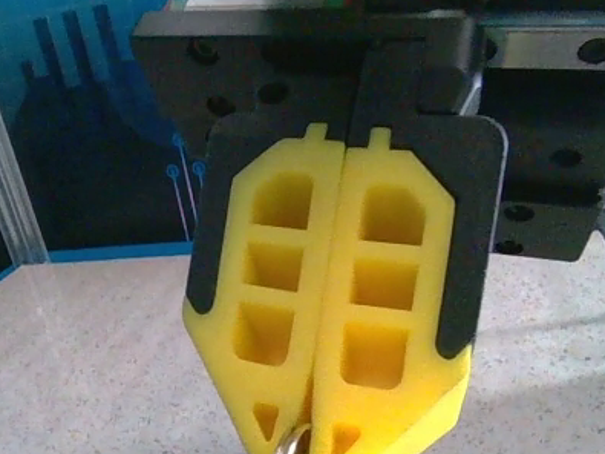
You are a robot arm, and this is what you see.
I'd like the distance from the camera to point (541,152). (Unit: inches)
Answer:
5.2
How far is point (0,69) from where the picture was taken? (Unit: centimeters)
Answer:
75.6
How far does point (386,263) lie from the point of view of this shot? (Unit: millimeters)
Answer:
100
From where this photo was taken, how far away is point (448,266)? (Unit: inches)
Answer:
3.9
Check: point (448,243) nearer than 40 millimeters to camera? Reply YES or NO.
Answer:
NO
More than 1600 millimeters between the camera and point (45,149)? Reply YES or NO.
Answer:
NO
